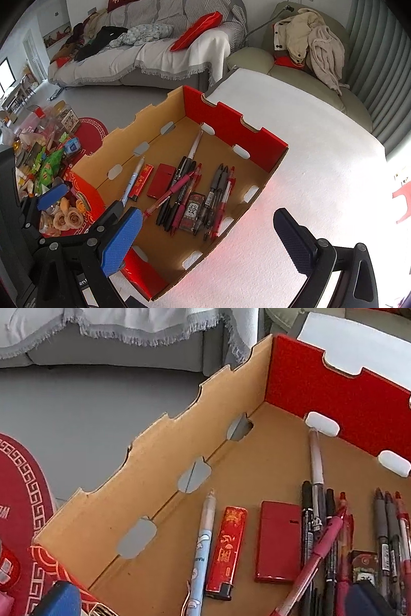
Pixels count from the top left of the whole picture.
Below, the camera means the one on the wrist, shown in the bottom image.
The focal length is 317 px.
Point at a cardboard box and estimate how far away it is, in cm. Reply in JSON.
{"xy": [169, 472], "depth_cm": 24.7}
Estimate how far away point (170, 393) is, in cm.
111.9
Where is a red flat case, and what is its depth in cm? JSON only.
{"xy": [278, 541], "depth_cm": 23.8}
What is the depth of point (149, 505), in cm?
24.4
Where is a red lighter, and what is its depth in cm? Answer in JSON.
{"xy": [227, 554], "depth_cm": 23.2}
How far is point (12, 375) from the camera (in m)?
1.22
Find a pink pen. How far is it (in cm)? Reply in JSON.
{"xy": [303, 585], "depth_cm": 21.1}
